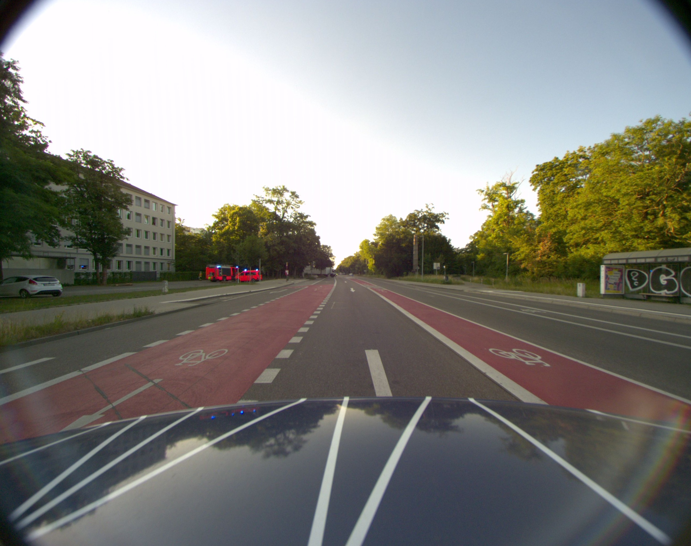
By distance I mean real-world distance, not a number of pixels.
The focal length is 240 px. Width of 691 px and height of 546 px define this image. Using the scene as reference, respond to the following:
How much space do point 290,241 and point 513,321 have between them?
158ft

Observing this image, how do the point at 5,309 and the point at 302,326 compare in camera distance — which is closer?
the point at 302,326

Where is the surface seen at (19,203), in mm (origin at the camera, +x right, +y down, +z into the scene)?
(-17844, -3916, 13244)

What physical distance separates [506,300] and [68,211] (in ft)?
127

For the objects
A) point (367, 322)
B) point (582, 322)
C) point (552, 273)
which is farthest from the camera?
point (552, 273)

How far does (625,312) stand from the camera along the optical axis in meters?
10.5

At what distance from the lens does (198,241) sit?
224 ft

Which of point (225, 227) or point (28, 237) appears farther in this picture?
point (225, 227)

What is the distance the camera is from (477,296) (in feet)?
60.1

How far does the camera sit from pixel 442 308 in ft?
37.7

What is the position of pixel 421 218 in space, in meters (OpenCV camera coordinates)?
(20.34, -15.61, 66.17)

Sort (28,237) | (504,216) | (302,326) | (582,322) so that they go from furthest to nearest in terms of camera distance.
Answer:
(504,216)
(28,237)
(582,322)
(302,326)

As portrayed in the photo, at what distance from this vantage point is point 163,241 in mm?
54026

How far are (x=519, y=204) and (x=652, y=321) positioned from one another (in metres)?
44.0

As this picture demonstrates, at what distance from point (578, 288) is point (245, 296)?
23.6 metres

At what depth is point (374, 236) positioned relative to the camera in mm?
78557

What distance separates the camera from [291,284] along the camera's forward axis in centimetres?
3473

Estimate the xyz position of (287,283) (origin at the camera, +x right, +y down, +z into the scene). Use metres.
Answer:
(-8.71, 1.11, 35.41)

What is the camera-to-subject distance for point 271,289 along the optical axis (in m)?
25.4

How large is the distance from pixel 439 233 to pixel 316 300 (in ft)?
189

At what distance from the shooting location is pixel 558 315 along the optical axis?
33.8ft

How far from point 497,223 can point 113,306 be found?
6263 centimetres
